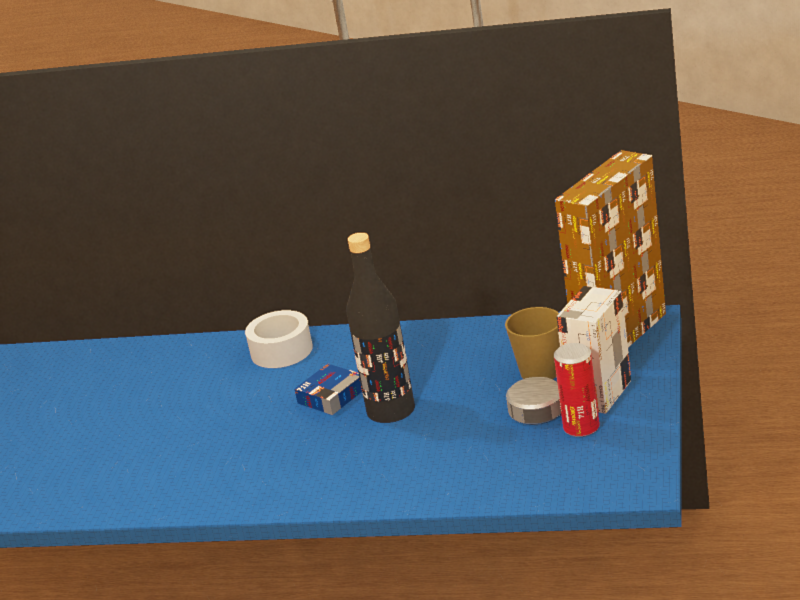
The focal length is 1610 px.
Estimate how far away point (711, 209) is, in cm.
437.3
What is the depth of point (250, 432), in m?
2.488
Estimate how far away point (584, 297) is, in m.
2.369
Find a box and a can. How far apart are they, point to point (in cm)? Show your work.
Box: at (329, 389), depth ≈ 250.5 cm
Can: at (576, 389), depth ≈ 229.3 cm
Offset across the image ≈ 36.2 cm
Depth offset = 250.5 - 229.3 = 21.2 cm
Distance = √(offset across the image² + depth offset²) = √(36.2² + 21.2²) = 42.0 cm
